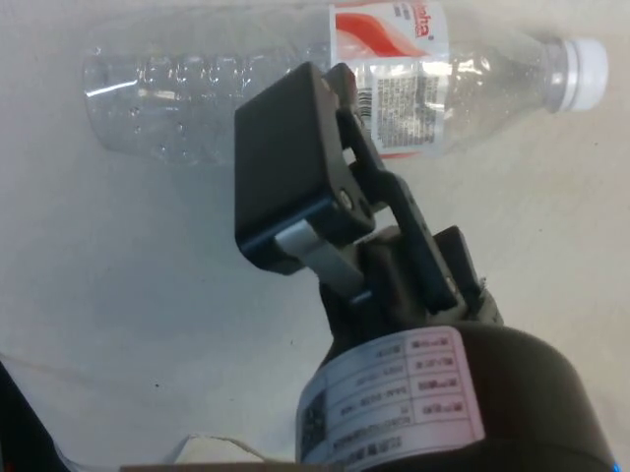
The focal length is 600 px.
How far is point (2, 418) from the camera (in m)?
0.55
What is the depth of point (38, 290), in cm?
42.8
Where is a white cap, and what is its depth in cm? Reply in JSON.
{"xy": [587, 73], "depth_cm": 25.9}
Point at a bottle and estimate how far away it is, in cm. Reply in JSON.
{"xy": [447, 76], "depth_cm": 24.4}
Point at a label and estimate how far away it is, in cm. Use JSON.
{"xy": [392, 44], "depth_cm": 24.2}
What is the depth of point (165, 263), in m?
0.41
